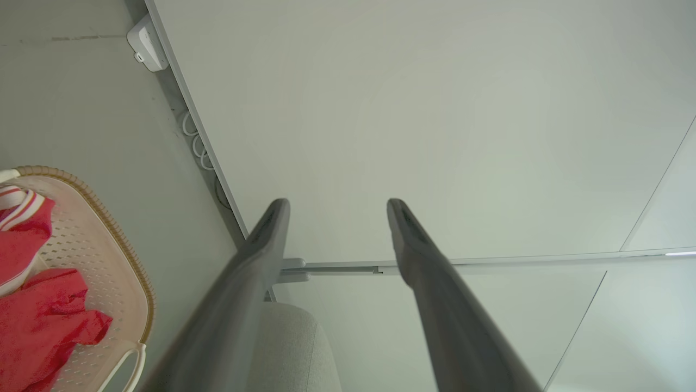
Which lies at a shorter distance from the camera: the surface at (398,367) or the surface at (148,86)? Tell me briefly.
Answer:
The surface at (148,86) is closest.
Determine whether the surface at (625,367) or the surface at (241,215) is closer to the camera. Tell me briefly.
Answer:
The surface at (241,215) is closer to the camera.
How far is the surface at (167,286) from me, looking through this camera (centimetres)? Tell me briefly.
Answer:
Approximately 62.5 cm.
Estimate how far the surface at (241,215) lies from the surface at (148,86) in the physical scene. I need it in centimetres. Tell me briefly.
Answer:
Roughly 41.3 cm.
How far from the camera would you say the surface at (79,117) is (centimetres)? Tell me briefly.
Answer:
Estimated at 45.3 cm.
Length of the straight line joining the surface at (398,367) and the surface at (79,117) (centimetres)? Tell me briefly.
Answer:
148.7 cm or so.
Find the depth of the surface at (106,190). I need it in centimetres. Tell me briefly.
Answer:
49.6 cm.
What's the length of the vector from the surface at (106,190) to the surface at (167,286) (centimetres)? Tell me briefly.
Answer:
My estimate is 26.5 cm.
